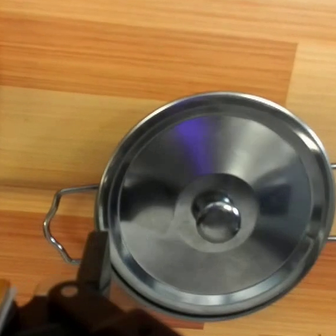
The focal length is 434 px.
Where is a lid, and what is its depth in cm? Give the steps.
Location: (215, 268)
Endpoints: (188, 97), (245, 314)
Size in the image = sqrt((245 - 188)^2 + (314 - 97)^2) = 224 px
True size ≈ 10.2 cm
Distance = focal length * true size / size in the image = 434 * 10.2 / 224 = 19.8 cm
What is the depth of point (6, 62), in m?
0.201
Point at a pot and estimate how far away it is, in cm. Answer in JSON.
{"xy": [116, 213], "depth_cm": 18.5}
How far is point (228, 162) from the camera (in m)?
0.182
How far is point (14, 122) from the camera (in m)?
0.208
